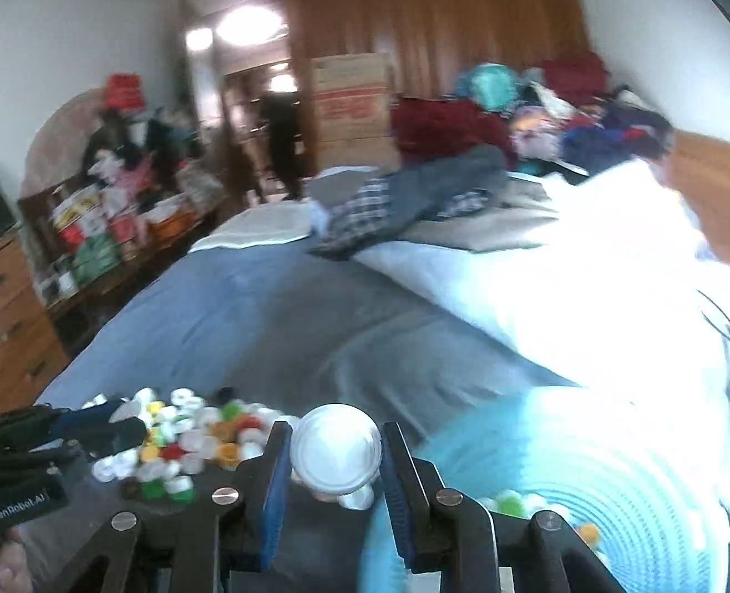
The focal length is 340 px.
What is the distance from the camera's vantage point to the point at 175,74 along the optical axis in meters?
1.866

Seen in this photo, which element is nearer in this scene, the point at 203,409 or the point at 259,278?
the point at 203,409

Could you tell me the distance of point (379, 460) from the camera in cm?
10.2

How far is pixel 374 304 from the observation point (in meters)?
0.678

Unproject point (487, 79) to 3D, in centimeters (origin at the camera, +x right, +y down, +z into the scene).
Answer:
(66.6, -116.2, 144.9)

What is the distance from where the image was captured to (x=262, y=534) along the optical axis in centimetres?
5.8

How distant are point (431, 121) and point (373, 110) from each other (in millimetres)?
300

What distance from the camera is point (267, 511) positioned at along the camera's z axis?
66mm

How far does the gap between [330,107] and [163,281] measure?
128.1 cm

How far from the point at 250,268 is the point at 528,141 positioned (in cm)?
147.8

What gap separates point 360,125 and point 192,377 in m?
1.529

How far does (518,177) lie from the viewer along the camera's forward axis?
3.161 feet

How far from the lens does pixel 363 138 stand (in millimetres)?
1616

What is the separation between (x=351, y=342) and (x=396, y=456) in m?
0.480

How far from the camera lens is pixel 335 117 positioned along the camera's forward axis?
1612 millimetres

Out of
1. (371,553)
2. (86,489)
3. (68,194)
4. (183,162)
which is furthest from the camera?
(183,162)

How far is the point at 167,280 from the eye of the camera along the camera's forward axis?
0.825 metres

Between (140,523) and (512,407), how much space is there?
0.320 meters

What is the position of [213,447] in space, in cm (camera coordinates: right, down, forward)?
(-18.0, 17.8, 35.1)

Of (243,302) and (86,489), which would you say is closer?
(86,489)

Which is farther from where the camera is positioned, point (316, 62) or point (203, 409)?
point (316, 62)

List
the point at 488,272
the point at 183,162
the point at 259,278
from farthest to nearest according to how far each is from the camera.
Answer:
the point at 183,162, the point at 259,278, the point at 488,272

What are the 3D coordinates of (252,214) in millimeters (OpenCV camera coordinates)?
(-431, -330, 1257)
